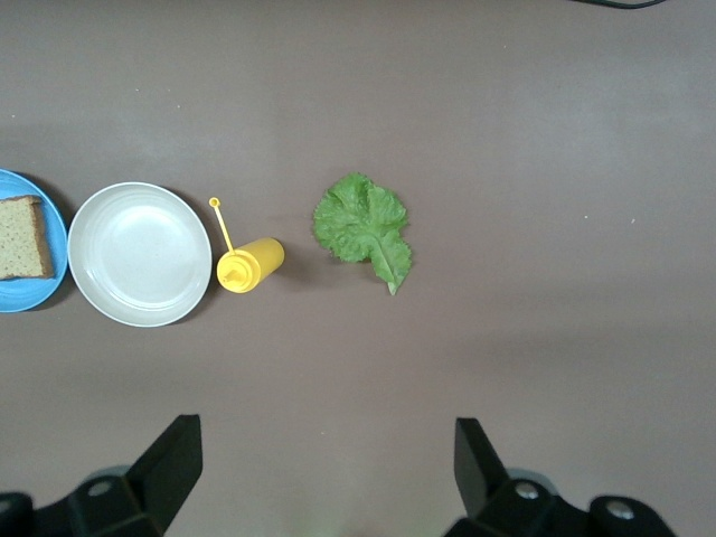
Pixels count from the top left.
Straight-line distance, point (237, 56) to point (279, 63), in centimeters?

It comes to 5.5 centimeters.

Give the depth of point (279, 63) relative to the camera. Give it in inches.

Estimated at 22.1 inches.

